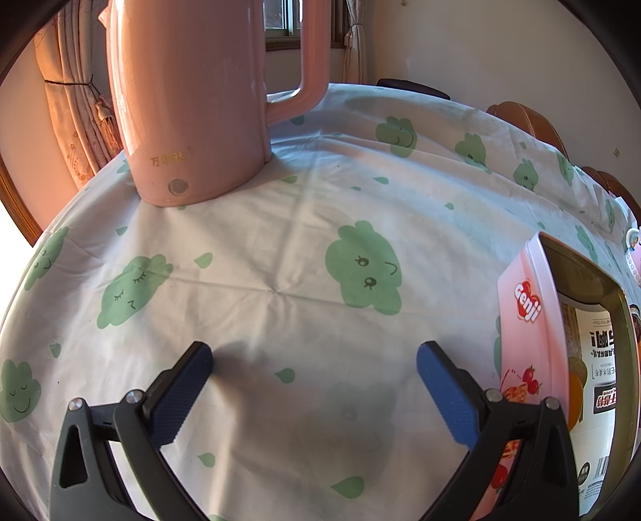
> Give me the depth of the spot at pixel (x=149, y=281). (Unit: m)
0.134 metres
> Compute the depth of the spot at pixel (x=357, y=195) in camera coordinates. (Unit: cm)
17.8 centimetres
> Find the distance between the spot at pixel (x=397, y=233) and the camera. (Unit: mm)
156 millimetres
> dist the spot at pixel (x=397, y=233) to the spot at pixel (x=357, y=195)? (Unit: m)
0.045 metres
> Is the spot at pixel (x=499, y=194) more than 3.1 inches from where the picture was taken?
yep
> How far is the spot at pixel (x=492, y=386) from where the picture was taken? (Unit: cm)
9.6 centimetres
